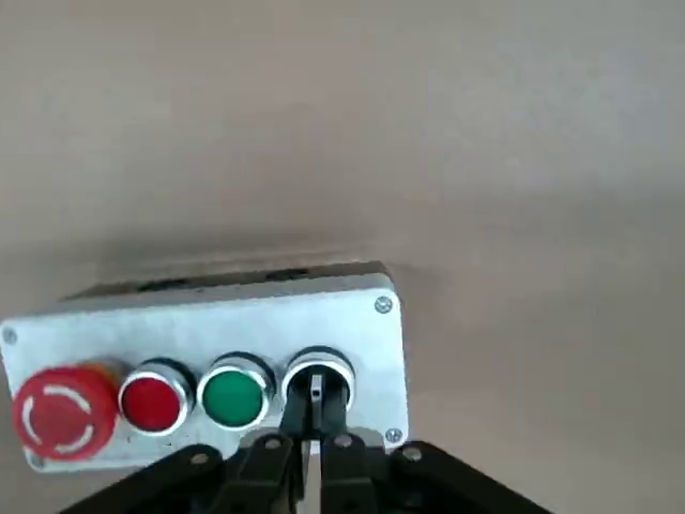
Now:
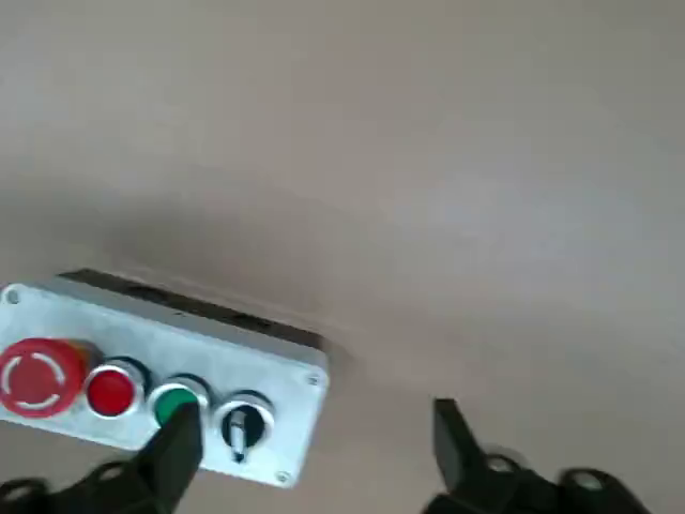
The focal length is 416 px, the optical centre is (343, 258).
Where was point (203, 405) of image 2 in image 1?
[261, 382]
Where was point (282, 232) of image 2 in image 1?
[284, 158]
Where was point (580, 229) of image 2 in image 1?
out of view
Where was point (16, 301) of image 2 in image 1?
[14, 339]
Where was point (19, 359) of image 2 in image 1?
[32, 401]
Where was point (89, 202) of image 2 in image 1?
[65, 212]
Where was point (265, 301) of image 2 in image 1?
[298, 245]
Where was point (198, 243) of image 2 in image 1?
[197, 209]
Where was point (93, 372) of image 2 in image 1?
[122, 387]
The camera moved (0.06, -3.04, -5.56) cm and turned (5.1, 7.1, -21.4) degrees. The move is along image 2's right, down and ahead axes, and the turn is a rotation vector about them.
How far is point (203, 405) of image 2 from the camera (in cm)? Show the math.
Match in image 1: (261, 382)
Lens distortion: small
Corrected for the turn = (261, 382) rotated by (-5.1, -7.1, 21.4) degrees = (154, 377)
Disparity in x = 154 - 203 = -49 px
Pixels from centre = 154 - 343 = -189 px
Depth = (focal length * move right - pixels from centre * move ahead) / disparity = (416 * 0.06 - (-189) * (-5.56)) / (-49) = (24.96 - 1050.84) / (-49) = -1025.88 / (-49) = 20.9 cm
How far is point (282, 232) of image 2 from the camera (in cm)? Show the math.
Match in image 1: (284, 158)
Lens distortion: small
Corrected for the turn = (284, 158) rotated by (-5.1, -7.1, 21.4) degrees = (267, 170)
Disparity in y = 170 - 232 = -62 px
Pixels from centre = 170 - 258 = -88 px
Depth = (focal length * move down - pixels from centre * move ahead) / disparity = (416 * (-3.04) - (-88) * (-5.56)) / (-62) = (-1264.64 - 489.28) / (-62) = -1753.92 / (-62) = 28.3 cm
